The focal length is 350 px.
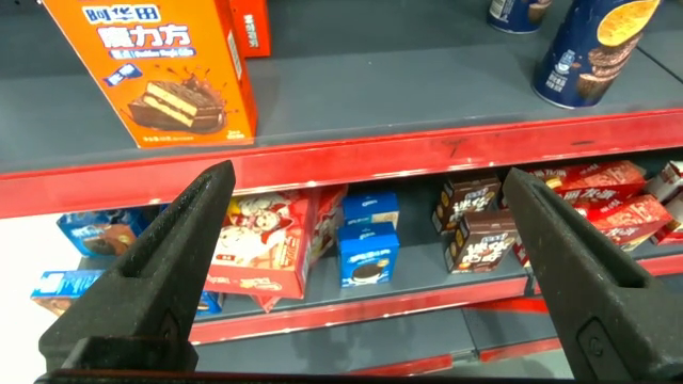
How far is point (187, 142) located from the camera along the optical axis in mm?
301

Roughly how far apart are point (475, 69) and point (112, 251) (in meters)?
0.715

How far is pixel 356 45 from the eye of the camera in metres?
0.404

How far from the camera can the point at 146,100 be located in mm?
265

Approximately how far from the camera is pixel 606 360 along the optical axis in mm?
78

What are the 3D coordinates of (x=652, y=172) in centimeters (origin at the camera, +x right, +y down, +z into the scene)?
(63.7, -5.0, 71.0)

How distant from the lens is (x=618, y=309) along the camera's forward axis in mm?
75

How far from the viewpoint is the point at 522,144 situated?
1.094 ft

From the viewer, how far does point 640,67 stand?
1.264 feet

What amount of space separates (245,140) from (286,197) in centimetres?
20.4

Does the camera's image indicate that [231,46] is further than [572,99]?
No

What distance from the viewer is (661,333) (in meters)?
0.069

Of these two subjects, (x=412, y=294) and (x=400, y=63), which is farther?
(x=412, y=294)

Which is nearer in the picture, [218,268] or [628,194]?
[218,268]

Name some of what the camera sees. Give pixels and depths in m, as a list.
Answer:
- orange box [149,69]: 0.245 m

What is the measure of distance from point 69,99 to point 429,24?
409 millimetres

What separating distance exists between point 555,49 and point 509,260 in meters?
0.485

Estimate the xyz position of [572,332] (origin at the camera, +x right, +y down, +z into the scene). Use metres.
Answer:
(0.060, 0.035, 0.090)
